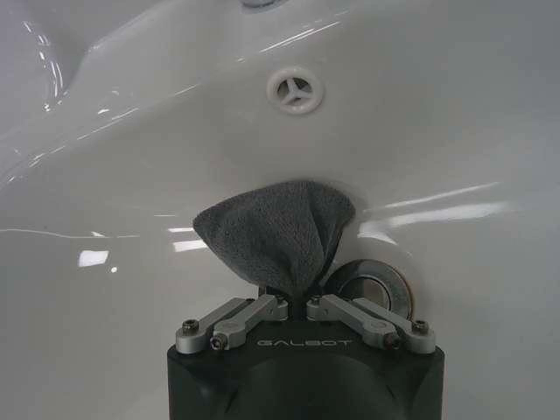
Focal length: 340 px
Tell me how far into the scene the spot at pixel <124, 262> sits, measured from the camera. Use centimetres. 27.8 centimeters
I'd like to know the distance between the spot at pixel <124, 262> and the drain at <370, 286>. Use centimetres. 19.4 centimeters
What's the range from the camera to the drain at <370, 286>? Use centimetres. 22.3 centimeters
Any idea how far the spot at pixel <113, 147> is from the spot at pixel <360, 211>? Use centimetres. 17.1 centimeters
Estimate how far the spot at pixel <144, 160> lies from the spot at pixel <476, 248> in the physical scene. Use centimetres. 22.1 centimeters
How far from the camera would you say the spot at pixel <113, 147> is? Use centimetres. 22.8 centimeters
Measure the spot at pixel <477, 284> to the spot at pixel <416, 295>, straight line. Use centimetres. 3.5 centimeters
